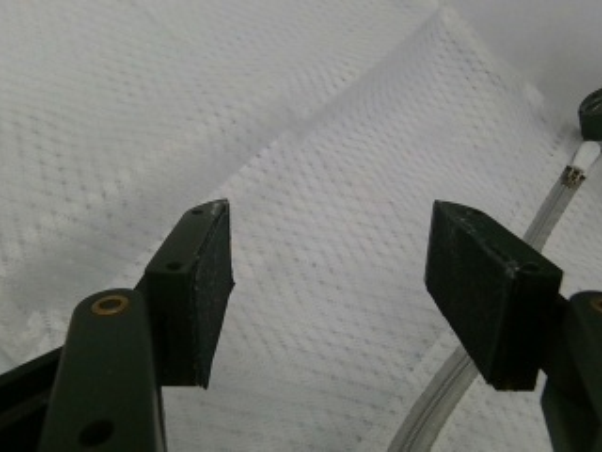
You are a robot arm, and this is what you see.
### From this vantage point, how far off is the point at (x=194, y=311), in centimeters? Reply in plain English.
In this image, the depth of the point at (x=194, y=311) is roughly 7.5 centimeters.

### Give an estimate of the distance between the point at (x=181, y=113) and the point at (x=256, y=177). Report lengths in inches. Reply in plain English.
distance from the point at (x=181, y=113) to the point at (x=256, y=177) is roughly 1.8 inches

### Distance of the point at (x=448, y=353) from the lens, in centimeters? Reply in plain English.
The camera sees the point at (x=448, y=353) at a depth of 17.1 centimeters.

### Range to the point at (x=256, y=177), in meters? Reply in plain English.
The camera sees the point at (x=256, y=177) at a depth of 0.181 meters.

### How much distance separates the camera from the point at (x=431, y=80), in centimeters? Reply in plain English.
The point at (x=431, y=80) has a depth from the camera of 24.0 centimeters.

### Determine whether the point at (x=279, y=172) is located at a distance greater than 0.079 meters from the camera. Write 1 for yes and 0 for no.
1

